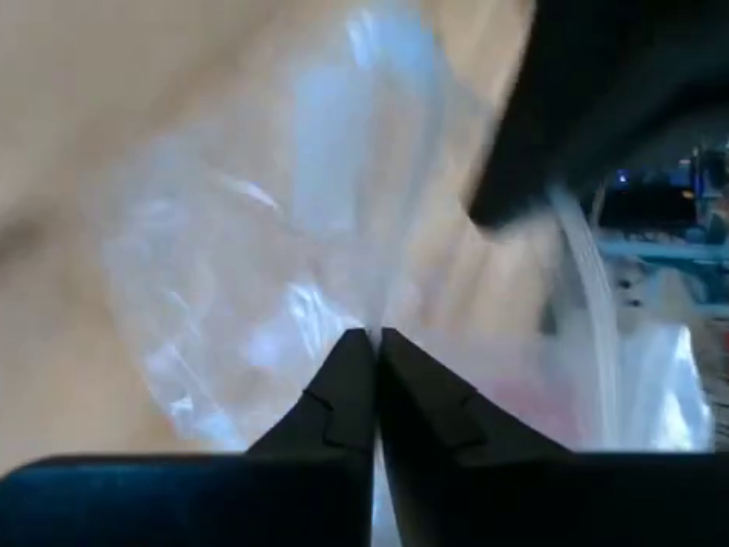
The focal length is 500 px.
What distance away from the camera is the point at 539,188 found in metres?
0.127

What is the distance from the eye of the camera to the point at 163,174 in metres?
0.201

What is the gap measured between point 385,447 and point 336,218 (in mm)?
209

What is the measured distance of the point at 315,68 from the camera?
264 millimetres

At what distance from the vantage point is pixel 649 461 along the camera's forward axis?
0.121ft

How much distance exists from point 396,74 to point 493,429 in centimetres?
29.4

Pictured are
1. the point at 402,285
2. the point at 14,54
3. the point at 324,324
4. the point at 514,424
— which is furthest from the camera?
the point at 402,285

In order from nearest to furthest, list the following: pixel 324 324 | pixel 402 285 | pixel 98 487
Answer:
1. pixel 98 487
2. pixel 324 324
3. pixel 402 285

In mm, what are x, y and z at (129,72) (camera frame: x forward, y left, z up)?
(186, 92, 79)

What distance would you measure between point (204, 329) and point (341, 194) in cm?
11.4

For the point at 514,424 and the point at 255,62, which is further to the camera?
the point at 255,62

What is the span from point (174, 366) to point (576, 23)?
190 millimetres

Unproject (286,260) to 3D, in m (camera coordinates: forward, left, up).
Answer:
(0.260, 0.042, 0.007)

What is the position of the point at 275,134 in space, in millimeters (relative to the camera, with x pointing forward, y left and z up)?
(247, 45, 70)

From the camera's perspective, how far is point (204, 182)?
0.713ft

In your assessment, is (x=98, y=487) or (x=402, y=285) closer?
(x=98, y=487)

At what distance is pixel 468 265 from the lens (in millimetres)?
417

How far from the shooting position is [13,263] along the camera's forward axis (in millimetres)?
160

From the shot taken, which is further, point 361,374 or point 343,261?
point 343,261

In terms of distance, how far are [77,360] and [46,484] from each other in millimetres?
173

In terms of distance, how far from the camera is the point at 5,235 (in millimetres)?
157

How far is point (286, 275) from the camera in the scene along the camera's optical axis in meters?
0.261

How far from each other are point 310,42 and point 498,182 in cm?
17.2
